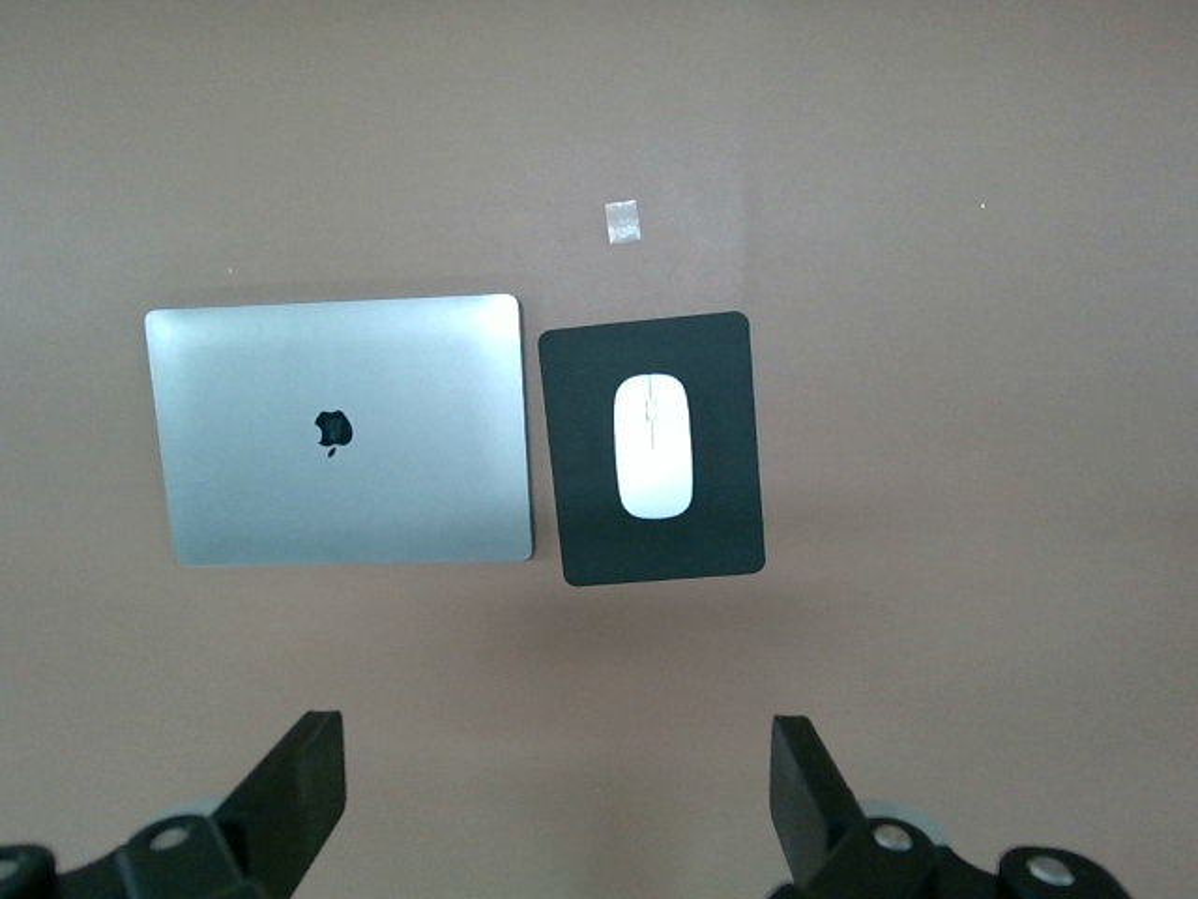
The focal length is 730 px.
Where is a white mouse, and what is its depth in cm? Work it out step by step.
Pixel: (656, 476)
Opposite edges: (653, 373), (653, 517)
Size in pixels = 517 − 373 = 144 px
True size ≈ 11.4 cm
Depth = focal length × true size / size in pixels = 730 × 11.4 / 144 = 57.8 cm
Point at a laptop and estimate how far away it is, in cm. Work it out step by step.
Pixel: (334, 431)
Opposite edges: (159, 443), (524, 426)
Size in pixels = √((524 − 159)² + (443 − 426)²) = 365 px
True size ≈ 30.1 cm
Depth = focal length × true size / size in pixels = 730 × 30.1 / 365 = 60.2 cm
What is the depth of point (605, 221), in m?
0.553
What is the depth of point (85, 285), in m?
0.585
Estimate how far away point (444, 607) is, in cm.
60.6
